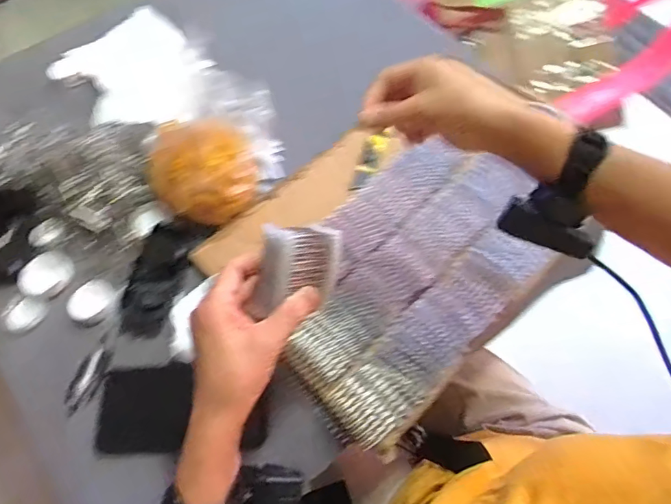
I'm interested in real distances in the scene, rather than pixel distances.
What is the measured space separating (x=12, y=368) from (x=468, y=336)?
18.60 inches

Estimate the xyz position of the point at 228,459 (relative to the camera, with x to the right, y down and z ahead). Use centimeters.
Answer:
(-7.1, 13.7, 31.1)

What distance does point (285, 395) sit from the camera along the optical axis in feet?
1.554

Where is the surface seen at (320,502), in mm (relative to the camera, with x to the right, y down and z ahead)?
(-18, 292, 549)

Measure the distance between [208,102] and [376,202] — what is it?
272mm

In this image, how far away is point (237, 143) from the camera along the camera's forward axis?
0.549 metres

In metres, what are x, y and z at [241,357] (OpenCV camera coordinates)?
(-0.063, 0.071, 0.315)

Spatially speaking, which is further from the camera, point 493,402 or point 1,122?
point 1,122

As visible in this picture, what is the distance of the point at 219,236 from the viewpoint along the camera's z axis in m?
0.528

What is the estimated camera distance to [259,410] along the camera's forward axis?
18.24 inches

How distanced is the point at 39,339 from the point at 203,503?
32.2 cm

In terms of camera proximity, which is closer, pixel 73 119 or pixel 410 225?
pixel 410 225

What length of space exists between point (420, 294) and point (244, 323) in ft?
0.720

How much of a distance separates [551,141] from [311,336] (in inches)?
11.24

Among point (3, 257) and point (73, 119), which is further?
point (73, 119)

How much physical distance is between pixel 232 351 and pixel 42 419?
0.939ft

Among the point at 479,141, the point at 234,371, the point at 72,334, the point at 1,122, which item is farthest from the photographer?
the point at 1,122

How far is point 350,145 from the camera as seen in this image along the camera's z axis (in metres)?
0.577

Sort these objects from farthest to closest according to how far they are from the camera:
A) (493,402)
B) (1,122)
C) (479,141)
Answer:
(1,122) → (493,402) → (479,141)

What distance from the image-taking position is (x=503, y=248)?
0.496 metres

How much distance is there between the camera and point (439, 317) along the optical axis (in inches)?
18.90

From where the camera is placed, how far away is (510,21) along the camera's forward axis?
927 millimetres

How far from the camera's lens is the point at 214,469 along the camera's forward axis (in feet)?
0.992
